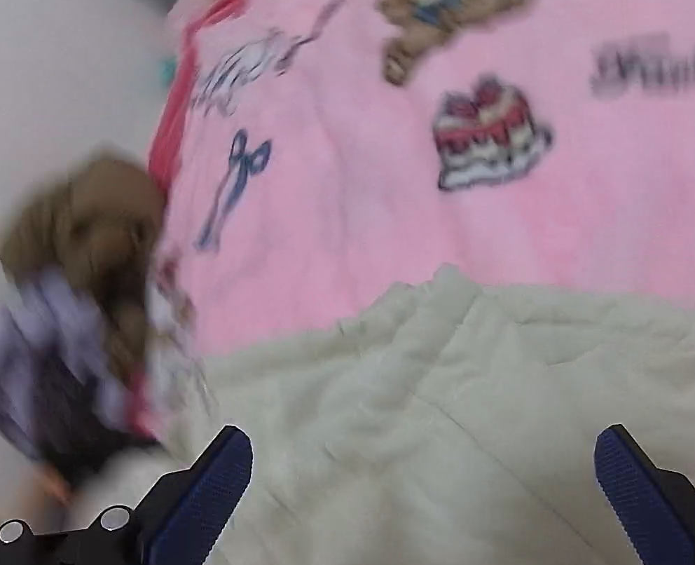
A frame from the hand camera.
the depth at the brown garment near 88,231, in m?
The z-distance from the camera to the brown garment near 88,231 is 0.611 m.
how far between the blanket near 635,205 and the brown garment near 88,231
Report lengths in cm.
The real-world distance between the blanket near 635,205 and the brown garment near 88,231 is approximately 71.8 cm.
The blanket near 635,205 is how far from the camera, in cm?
The blanket near 635,205 lies at roughly 21.0 cm from the camera.
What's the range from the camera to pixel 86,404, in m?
The camera sees pixel 86,404 at a depth of 0.625 m.
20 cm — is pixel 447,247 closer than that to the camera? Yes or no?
No
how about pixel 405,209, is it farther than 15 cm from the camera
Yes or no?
Yes
